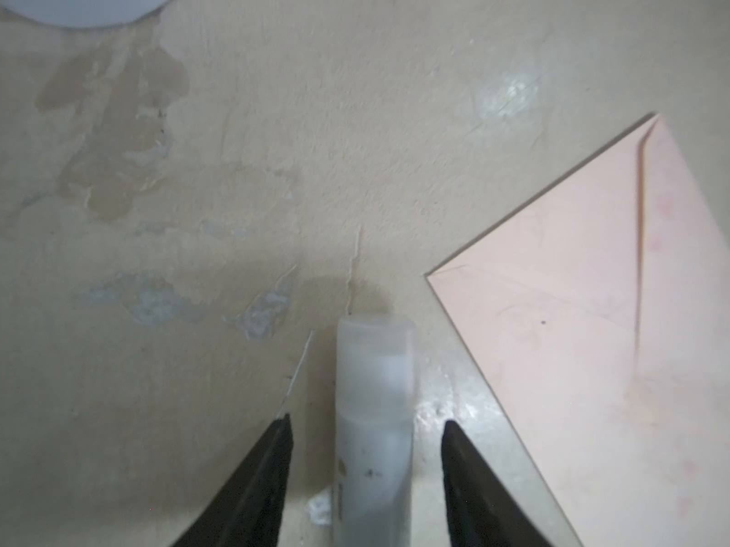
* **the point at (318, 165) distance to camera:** 4.3 inches
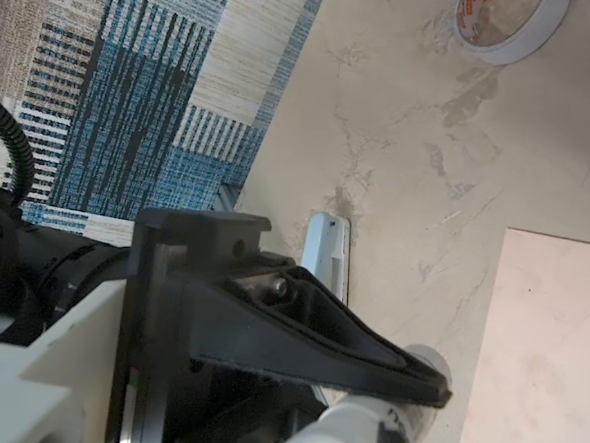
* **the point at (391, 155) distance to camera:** 18.3 inches
